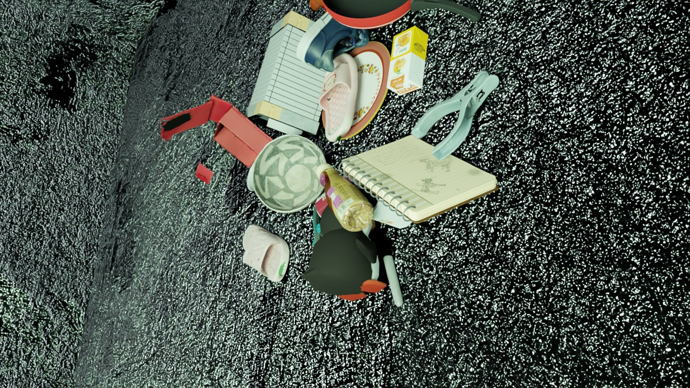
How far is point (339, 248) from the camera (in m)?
0.829
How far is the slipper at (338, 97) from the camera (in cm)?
108.6
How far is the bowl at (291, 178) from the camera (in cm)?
113.0
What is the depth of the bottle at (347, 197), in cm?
85.6
